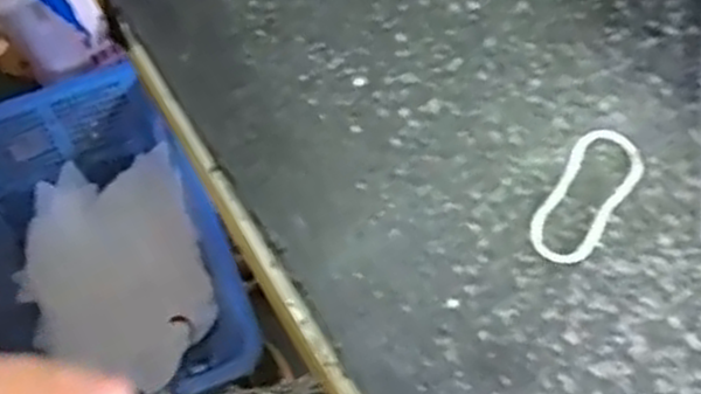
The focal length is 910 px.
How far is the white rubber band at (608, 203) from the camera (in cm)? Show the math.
Edges: (623, 135), (543, 258)
True size ≈ 4.8 cm
Apparent size = √((623 - 543)² + (258 - 135)²) = 147 px
Distance = focal length · true size / apparent size = 910 · 4.8 / 147 = 29.7 cm
